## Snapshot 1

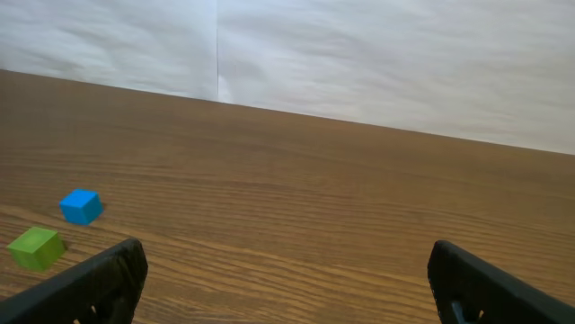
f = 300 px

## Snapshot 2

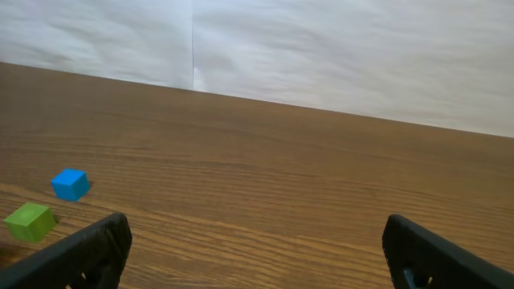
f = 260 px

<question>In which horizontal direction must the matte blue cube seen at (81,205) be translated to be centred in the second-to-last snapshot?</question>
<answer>right</answer>
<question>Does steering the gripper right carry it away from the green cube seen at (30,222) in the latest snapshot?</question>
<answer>yes</answer>
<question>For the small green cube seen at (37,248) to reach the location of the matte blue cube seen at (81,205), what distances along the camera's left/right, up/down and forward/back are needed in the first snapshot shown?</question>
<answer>right by 0 inches, then up by 1 inch, then forward by 2 inches</answer>
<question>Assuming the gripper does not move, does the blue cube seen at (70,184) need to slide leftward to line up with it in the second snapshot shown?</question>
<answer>no</answer>
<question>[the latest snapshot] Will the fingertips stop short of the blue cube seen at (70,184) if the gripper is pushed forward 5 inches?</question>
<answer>yes</answer>
